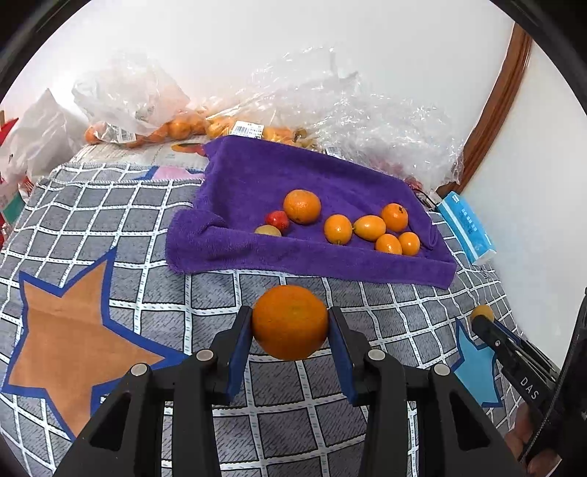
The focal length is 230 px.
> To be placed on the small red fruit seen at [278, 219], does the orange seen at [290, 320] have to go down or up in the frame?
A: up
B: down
A
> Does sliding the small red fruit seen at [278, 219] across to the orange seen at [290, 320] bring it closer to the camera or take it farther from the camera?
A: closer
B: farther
A
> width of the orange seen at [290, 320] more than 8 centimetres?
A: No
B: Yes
A
